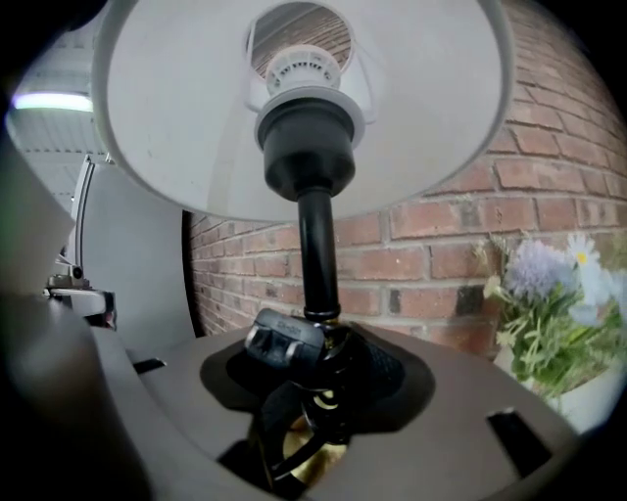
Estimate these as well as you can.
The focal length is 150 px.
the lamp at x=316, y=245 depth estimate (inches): 3
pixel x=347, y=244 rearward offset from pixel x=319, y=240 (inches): 6
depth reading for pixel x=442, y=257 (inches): 6
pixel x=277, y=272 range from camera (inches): 13
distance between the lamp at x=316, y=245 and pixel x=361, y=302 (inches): 7
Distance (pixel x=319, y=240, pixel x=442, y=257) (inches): 7
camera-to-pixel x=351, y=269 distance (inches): 9
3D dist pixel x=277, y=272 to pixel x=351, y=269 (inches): 7
